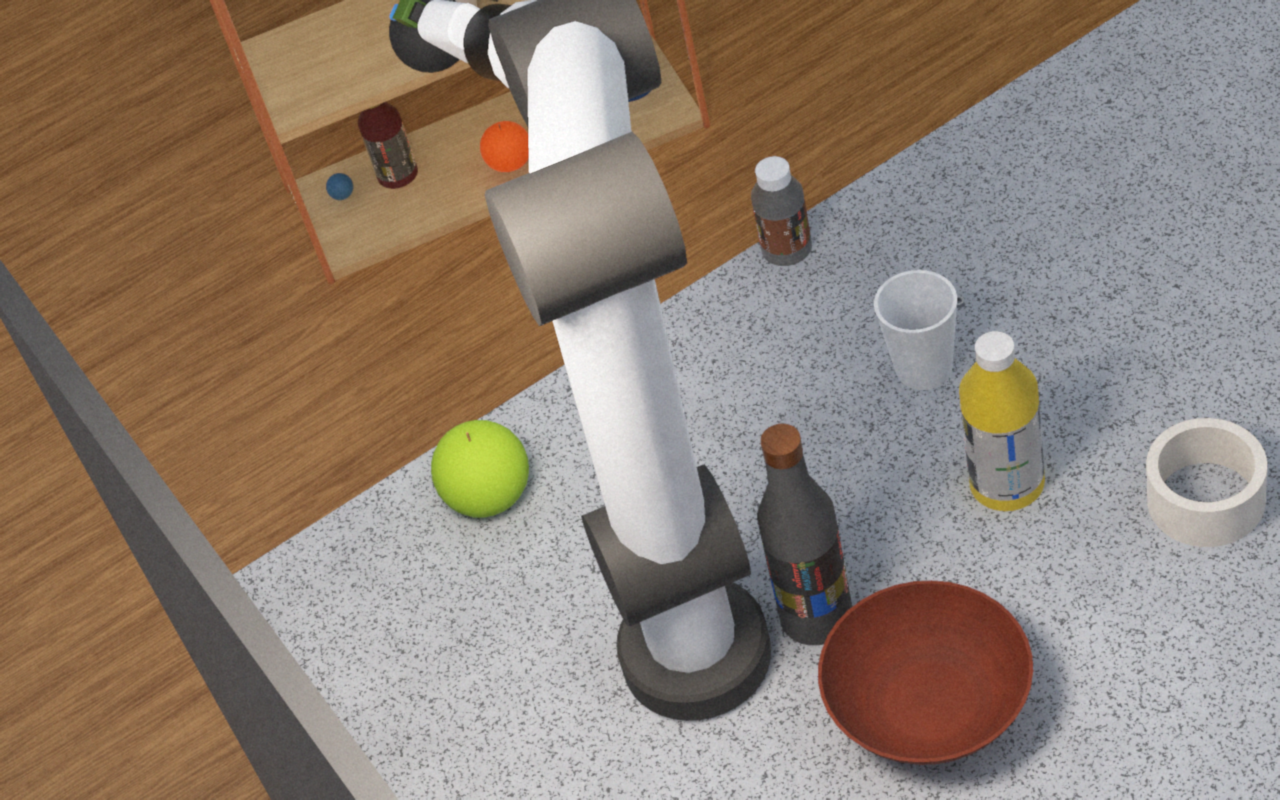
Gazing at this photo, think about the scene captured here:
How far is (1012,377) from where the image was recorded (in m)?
1.929

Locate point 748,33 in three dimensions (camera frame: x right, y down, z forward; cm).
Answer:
(16.3, -54.9, 370.0)

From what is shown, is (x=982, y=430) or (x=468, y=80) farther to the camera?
(x=468, y=80)

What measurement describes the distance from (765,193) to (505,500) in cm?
36.5

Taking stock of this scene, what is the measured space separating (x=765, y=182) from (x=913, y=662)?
47.1 cm

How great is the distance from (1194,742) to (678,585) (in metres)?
0.411

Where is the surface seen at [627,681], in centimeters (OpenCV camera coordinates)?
(-1.0, 22.4, 196.7)

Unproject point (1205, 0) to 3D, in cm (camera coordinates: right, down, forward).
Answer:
(54.3, -38.4, 237.1)

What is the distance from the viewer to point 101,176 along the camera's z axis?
3.745 metres

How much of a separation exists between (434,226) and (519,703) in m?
1.625

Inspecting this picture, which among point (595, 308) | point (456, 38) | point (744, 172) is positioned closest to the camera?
point (595, 308)

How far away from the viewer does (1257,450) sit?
77.53 inches

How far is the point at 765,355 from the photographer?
218.3cm

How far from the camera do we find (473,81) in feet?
12.259

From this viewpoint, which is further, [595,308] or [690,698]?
[690,698]

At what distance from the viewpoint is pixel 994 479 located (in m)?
2.002

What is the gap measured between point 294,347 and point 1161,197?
1.559 m

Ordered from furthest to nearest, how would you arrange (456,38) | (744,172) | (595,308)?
(744,172) > (456,38) > (595,308)

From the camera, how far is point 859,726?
190.5 cm

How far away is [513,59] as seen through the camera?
1782 millimetres

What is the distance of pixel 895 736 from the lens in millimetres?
1910

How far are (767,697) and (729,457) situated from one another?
0.247 m
